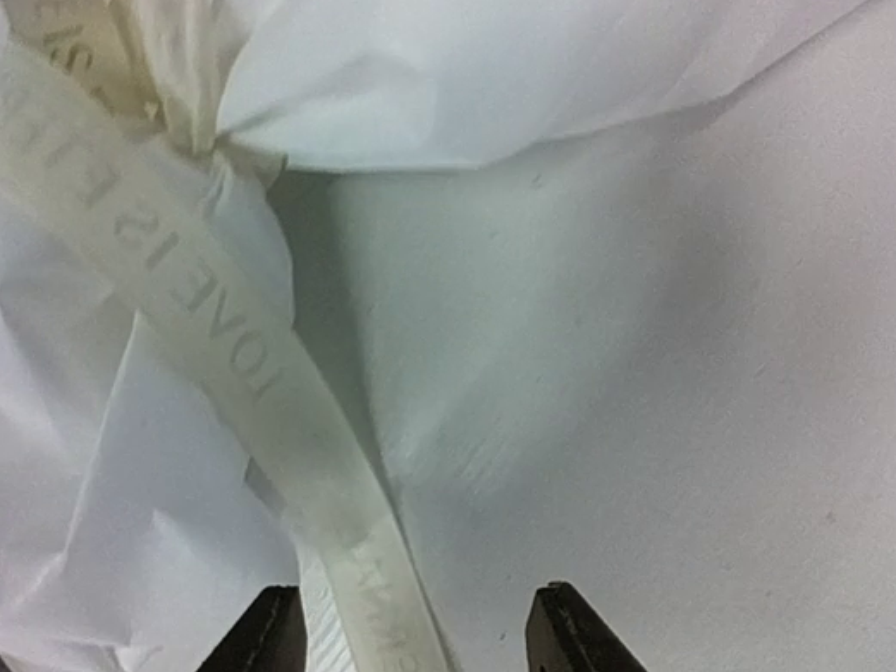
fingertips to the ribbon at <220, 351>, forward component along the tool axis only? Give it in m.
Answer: Close to 0.04 meters.
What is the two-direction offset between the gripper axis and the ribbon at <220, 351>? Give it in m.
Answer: Go 0.04 meters to the left and 0.03 meters up.
